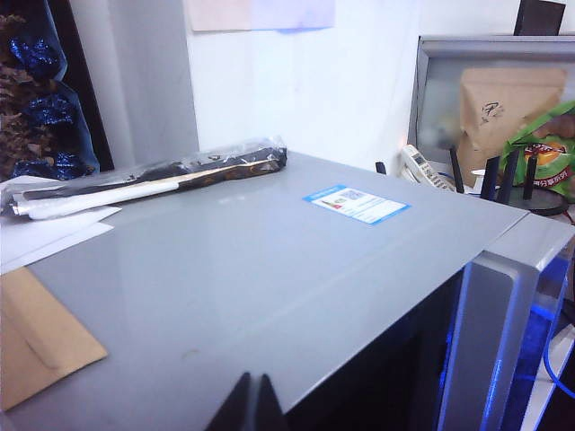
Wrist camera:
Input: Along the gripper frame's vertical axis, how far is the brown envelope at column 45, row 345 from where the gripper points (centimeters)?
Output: 3.9cm down
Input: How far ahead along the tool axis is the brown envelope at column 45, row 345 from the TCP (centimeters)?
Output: 4.7cm
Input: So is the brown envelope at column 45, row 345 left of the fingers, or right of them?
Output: left
